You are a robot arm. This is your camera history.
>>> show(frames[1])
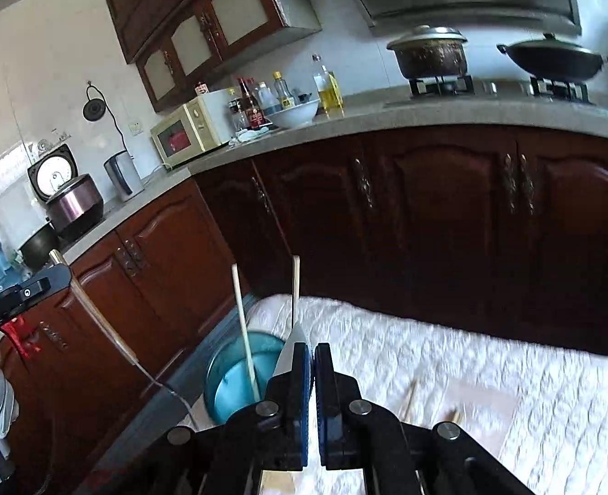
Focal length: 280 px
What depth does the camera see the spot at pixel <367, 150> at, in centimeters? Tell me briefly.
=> Approximately 71.0cm.
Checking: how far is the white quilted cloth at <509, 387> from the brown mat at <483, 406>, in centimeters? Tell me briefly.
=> Estimated: 3.8cm.
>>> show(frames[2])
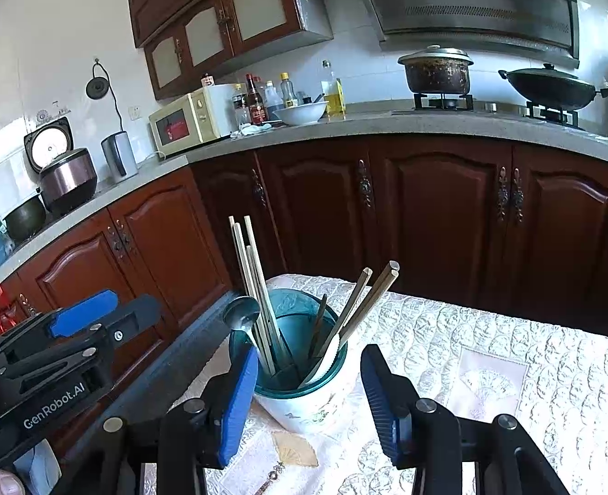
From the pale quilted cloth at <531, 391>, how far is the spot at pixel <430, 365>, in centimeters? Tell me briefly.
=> About 15.1cm.
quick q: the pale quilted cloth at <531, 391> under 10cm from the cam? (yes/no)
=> no
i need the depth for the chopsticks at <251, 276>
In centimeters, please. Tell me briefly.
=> Roughly 29.9cm from the viewpoint.
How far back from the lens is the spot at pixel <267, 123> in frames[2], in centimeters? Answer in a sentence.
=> I'd estimate 112.6cm.
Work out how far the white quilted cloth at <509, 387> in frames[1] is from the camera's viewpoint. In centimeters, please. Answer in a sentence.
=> The white quilted cloth at <509, 387> in frames[1] sits about 23.6cm away.
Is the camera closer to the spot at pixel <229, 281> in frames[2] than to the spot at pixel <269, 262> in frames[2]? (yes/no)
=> no
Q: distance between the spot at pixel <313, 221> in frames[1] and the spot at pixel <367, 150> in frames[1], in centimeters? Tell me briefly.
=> approx 33.6cm
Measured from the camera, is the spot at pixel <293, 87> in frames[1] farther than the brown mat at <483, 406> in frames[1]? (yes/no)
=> yes
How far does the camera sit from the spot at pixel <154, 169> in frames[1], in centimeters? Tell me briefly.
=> Looks like 152.5cm.
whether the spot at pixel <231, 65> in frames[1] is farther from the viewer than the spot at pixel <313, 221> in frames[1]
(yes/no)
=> yes
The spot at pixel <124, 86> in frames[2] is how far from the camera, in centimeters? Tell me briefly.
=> Looks like 123.5cm.
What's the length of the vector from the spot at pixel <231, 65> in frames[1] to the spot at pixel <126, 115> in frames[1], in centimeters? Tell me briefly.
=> Around 71.9cm, point to point.
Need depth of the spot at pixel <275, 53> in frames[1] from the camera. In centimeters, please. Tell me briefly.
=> 120.8cm from the camera.
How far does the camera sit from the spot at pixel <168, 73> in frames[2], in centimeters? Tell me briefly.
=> Roughly 129.4cm from the viewpoint.
